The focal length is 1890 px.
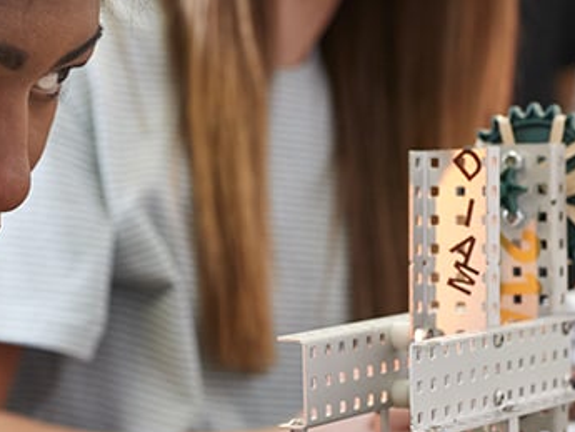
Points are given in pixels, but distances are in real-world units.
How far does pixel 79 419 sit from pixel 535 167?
2.54ft

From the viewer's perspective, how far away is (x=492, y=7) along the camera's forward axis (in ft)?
6.94

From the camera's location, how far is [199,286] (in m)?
1.93

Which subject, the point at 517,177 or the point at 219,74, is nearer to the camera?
the point at 517,177

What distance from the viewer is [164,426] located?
6.31ft

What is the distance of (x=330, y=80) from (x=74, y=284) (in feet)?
1.51

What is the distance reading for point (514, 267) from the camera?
1.34 meters

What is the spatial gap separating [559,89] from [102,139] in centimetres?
102

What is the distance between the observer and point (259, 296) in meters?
1.94

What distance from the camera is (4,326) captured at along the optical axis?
1836 mm

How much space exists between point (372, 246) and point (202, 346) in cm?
24

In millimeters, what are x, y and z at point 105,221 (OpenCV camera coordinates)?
(-181, 5, 1895)

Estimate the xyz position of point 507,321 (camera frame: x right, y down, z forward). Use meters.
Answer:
(0.16, 0.07, 1.34)

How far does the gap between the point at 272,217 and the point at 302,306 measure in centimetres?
10

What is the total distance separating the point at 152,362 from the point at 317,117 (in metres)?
0.36

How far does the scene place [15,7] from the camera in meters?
1.11

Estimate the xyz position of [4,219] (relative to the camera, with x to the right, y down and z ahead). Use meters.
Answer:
(-0.28, 0.00, 1.86)

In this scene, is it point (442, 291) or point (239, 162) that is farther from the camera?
point (239, 162)

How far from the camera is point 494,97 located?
6.96 ft

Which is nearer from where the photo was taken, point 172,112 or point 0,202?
point 0,202

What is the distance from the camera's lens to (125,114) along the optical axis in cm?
193
